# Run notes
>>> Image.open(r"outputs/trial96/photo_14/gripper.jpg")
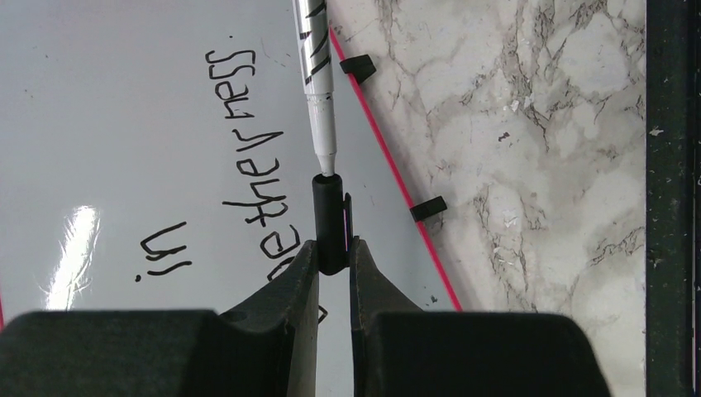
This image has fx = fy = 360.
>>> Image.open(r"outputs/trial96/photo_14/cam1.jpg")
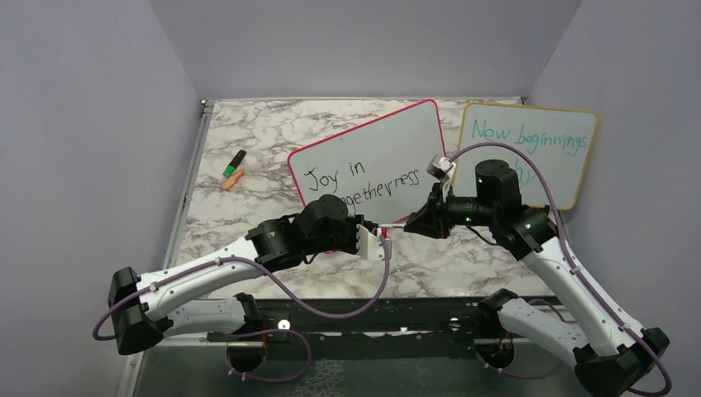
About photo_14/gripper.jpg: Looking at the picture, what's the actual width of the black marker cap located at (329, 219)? ~11 mm
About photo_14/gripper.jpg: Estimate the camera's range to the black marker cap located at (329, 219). ~130 mm
